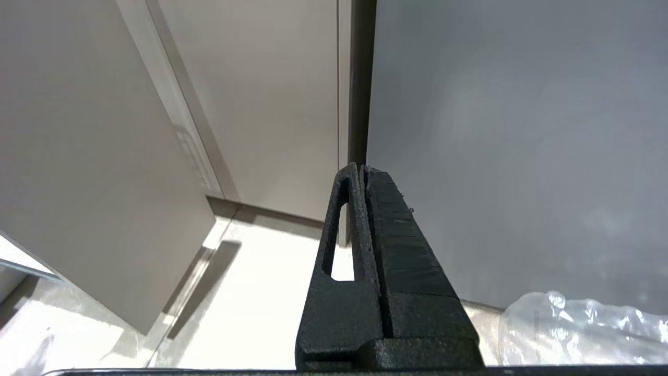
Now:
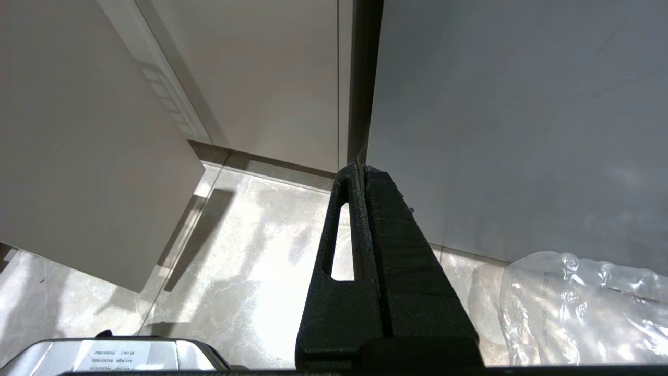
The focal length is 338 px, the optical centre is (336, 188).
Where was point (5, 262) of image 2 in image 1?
[15, 310]
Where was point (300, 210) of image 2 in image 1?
[302, 259]
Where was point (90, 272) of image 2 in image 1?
[106, 305]
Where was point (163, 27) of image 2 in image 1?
[194, 96]
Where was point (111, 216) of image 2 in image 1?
[132, 253]
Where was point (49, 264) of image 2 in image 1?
[55, 314]
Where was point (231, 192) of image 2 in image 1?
[238, 244]
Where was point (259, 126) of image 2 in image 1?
[268, 179]
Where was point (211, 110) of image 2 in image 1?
[226, 166]
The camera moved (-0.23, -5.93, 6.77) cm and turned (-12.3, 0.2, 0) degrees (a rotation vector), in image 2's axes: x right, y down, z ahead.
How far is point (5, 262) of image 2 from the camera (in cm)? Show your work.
In image 1: (15, 310)
Lens distortion: small
With the camera's turn undone = (15, 310) rotated by (12.3, -0.2, 0) degrees = (29, 233)
Shift in y = 233 - 262 = -29 px
Pixels from centre = 233 - 188 = 45 px
Depth = (focal length · move down - pixels from centre · move ahead) / shift = (338 · (-5.93) - 45 · 6.77) / (-29) = (-2004.34 - 304.65) / (-29) = -2308.99 / (-29) = 79.6 cm
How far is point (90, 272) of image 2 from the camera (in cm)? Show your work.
In image 1: (106, 305)
Lens distortion: small
With the camera's turn undone = (106, 305) rotated by (12.3, -0.2, 0) degrees = (115, 228)
Shift in y = 228 - 272 = -44 px
Pixels from centre = 228 - 188 = 40 px
Depth = (focal length · move down - pixels from centre · move ahead) / shift = (338 · (-5.93) - 40 · 6.77) / (-44) = (-2004.34 - 270.8) / (-44) = -2275.14 / (-44) = 51.7 cm
